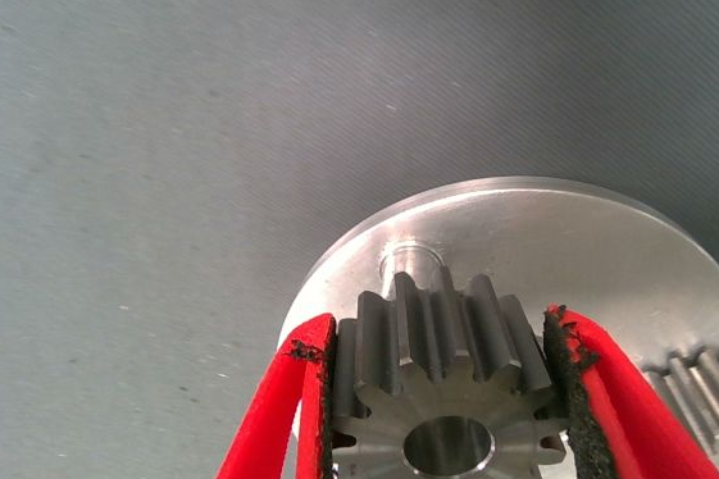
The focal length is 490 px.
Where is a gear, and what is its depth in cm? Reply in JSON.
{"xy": [444, 392], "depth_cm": 7.9}
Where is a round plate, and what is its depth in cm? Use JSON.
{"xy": [578, 245], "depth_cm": 12.4}
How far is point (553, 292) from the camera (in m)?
0.128
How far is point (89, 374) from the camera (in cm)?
15.0
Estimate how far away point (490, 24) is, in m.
0.107
